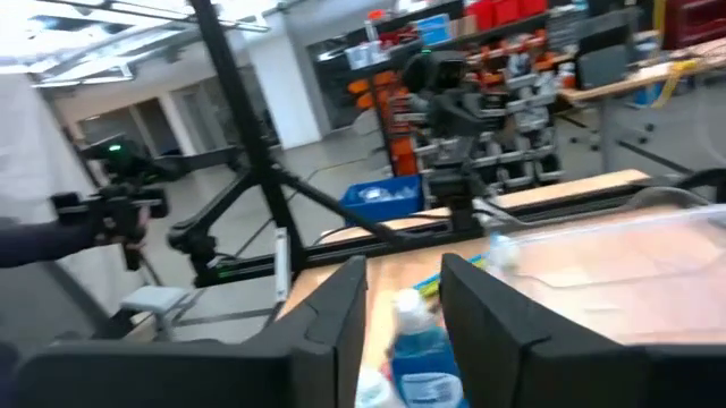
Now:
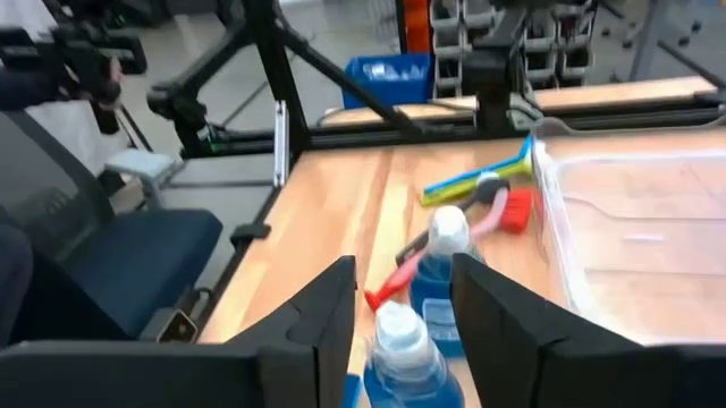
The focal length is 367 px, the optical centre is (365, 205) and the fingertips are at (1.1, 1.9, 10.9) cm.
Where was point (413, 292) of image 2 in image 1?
[394, 372]
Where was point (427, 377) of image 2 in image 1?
out of view
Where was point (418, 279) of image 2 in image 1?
[396, 359]
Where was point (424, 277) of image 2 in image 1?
[401, 355]
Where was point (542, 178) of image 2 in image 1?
[500, 264]
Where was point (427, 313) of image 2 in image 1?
[407, 390]
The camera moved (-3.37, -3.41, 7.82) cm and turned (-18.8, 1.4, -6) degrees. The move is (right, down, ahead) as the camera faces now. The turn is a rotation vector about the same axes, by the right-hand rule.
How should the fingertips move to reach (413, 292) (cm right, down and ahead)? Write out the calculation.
Match in image 1: (394, 372)
Lens distortion: small
Without the rotation = (394, 372) rotated by (18.8, -1.4, 6) degrees = (373, 243)
Shift in y = 243 - 292 = -49 px
Pixels from centre = 243 - 205 = 38 px
Depth = (focal length × move down - pixels from centre × move ahead) / shift = (367 × (-3.41) - 38 × 7.82) / (-49) = (-1251.47 - 297.16) / (-49) = -1548.63 / (-49) = 31.6 cm
Right of the camera = (x - centre x) × depth / focal length = (413 - 365) × 31.6 / 367 = 4.1 cm
Down from the camera = (y - centre y) × depth / focal length = (292 - 205) × 31.6 / 367 = 7.5 cm
From the fingertips = (right, down, depth) - fingertips = (4.1, 7.5, 31.6) - (1.1, 1.9, 10.9) = (3.0, 5.6, 20.7) cm
Between the fingers? no
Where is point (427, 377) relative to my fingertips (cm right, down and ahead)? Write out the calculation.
Match in image 1: out of view, so can't triangulate
Depth ≈ 21.5 cm
Right of the camera = (x - centre x) × depth / focal length = (427 - 365) × 21.5 / 367 = 3.6 cm
Down from the camera = (y - centre y) × depth / focal length = (377 - 205) × 21.5 / 367 = 10.1 cm
From the fingertips = (right, down, depth) - fingertips = (3.6, 10.1, 21.5) - (1.1, 1.9, 10.9) = (2.5, 8.2, 10.6) cm
Between the fingers? no
